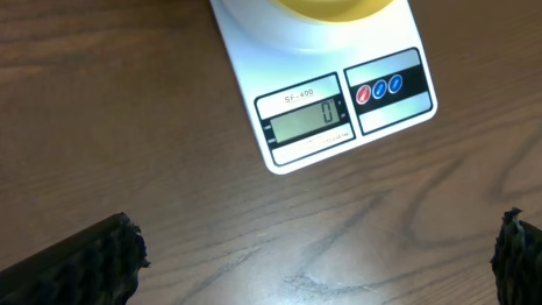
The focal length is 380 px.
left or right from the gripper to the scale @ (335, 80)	right
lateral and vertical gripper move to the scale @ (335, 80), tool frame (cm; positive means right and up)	[1, -4]
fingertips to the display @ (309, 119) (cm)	20
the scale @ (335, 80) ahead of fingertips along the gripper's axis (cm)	20
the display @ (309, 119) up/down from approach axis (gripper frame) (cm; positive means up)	-6
